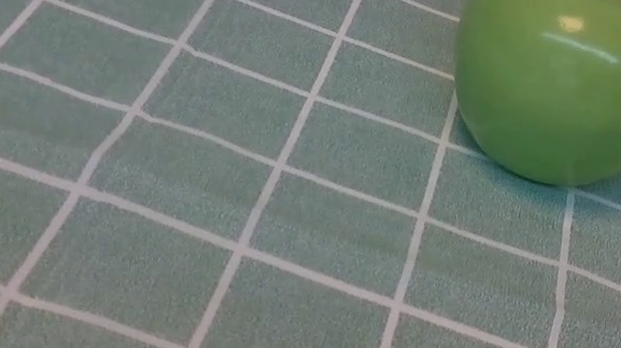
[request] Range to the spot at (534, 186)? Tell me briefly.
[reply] Estimated at 0.326 m.
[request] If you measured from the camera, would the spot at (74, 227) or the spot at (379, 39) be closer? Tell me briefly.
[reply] Closer: the spot at (74, 227)
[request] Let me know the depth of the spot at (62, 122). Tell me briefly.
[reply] It's about 0.298 m away.
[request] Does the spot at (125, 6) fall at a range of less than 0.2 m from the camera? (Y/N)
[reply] N
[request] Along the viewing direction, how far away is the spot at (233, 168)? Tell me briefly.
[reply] About 0.300 m.
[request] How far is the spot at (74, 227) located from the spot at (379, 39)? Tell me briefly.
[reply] It comes to 0.147 m.
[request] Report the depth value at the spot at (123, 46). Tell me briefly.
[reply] That's 0.330 m.
